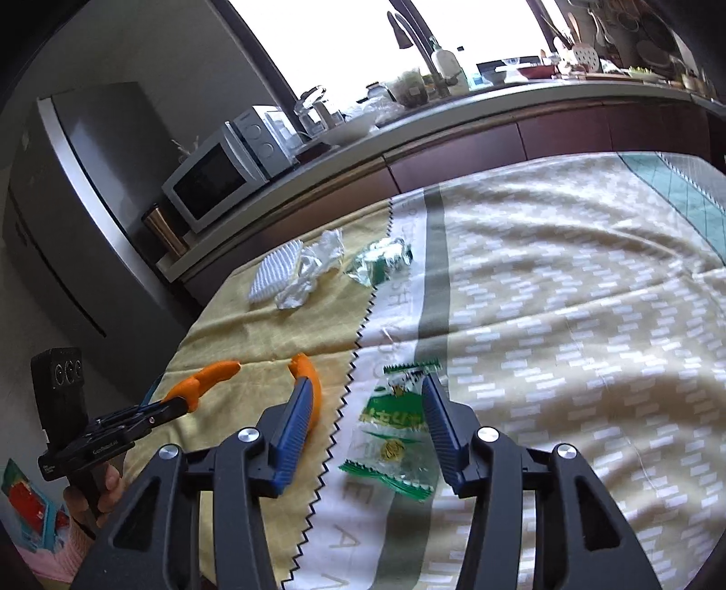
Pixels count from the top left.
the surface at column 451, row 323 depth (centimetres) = 19.1
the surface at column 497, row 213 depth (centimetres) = 25.7
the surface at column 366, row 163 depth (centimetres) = 56.9
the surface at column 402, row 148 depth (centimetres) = 54.2
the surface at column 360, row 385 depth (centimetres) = 19.2
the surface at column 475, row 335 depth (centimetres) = 17.4
